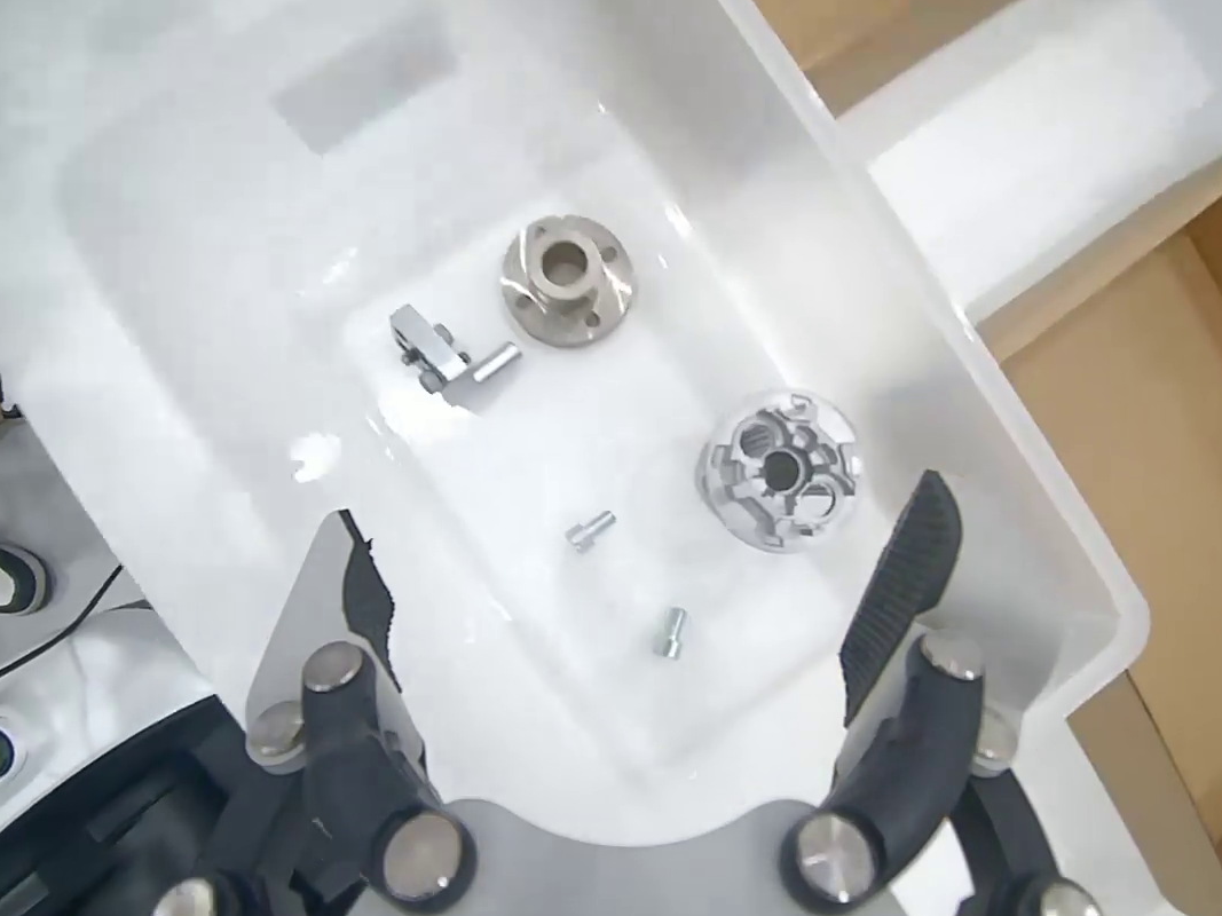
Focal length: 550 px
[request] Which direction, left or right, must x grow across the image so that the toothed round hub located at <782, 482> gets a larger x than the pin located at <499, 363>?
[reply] right
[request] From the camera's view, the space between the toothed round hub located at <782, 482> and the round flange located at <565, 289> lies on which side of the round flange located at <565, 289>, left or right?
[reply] right
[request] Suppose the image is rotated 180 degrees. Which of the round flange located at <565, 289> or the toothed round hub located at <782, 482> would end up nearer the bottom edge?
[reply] the round flange
